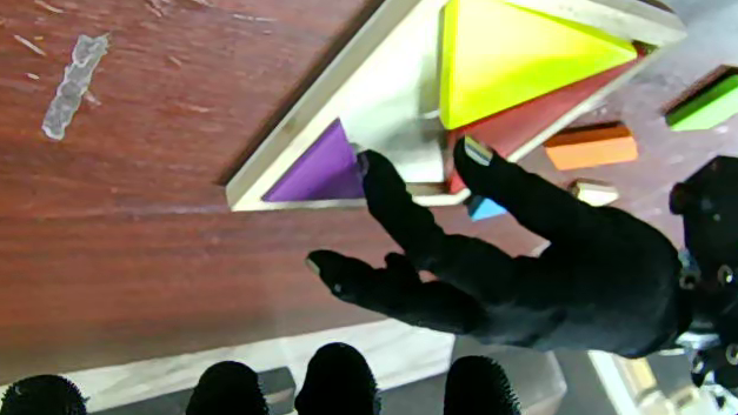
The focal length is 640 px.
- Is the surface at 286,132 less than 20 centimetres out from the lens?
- No
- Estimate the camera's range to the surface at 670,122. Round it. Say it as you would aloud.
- Forty-three centimetres
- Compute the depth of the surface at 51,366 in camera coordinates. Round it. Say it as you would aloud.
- Forty-eight centimetres
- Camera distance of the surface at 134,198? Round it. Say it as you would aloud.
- Twenty-nine centimetres
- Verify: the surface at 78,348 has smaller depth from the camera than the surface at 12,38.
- No
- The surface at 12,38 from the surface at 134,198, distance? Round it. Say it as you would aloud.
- Twelve centimetres
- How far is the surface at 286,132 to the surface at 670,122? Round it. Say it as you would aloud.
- Twenty-nine centimetres
